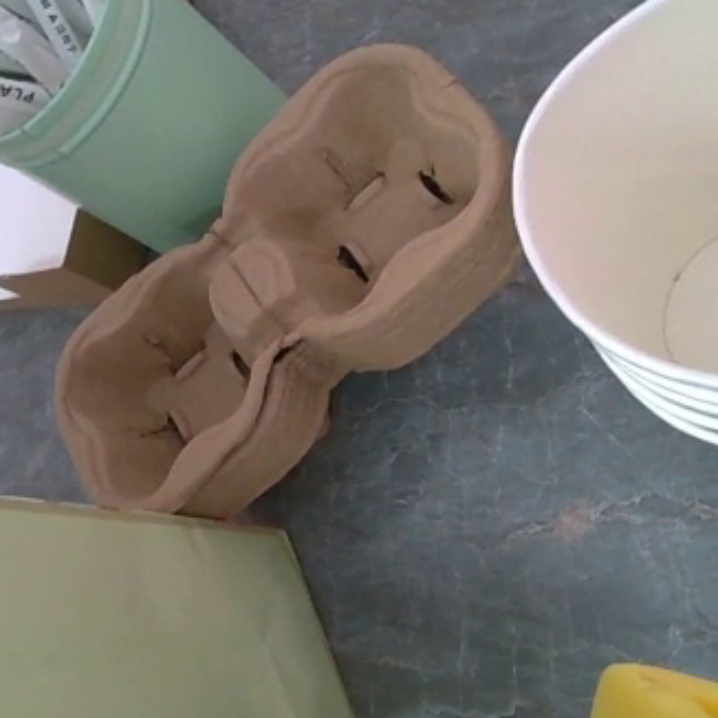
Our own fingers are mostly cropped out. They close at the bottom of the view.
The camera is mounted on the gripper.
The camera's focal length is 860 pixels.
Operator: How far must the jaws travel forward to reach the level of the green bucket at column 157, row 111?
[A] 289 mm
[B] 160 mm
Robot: A
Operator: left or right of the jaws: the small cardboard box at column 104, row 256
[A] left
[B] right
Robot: A
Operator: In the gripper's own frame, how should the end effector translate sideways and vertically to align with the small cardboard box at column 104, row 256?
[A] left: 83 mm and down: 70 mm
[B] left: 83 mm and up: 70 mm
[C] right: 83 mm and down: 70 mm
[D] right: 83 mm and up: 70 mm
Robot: A
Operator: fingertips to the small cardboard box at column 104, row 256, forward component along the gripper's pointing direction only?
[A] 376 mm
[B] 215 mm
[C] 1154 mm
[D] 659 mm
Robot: A
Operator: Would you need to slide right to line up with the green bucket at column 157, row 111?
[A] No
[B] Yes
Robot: A
